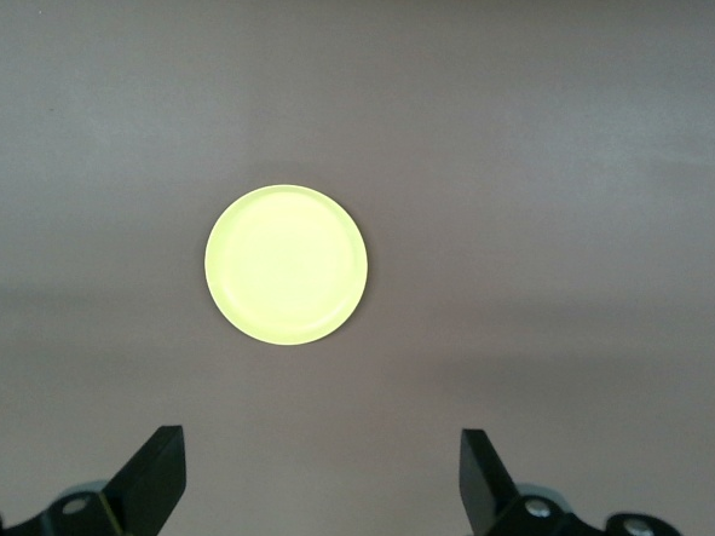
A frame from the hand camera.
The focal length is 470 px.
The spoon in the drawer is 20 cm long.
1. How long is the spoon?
The spoon is 20 cm long.
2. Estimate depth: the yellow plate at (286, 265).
That's 54.7 centimetres.
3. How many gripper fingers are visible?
Two gripper fingers are visible.
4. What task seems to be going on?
The gripper may be about to pick up the round yellow-green object or place something on it, but it isn't holding anything visible yet.
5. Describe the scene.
A round, bright yellow-green object that looks like a plate lies on a plain grey surface. Two black gripper fingers reach in from the bottom corners. Nothing else is on the surface.
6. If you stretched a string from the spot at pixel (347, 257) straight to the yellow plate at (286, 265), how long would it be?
Around 7.3 centimetres.
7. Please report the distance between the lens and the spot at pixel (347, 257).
54.5 centimetres or so.
